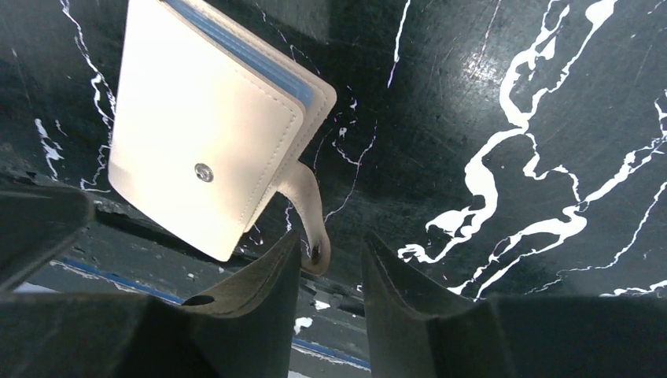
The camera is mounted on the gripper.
left or right from the gripper to the card holder at pixel (223, 108)	left
the card holder at pixel (223, 108) offset from fingertips along pointing direction (centimeters)	1.7
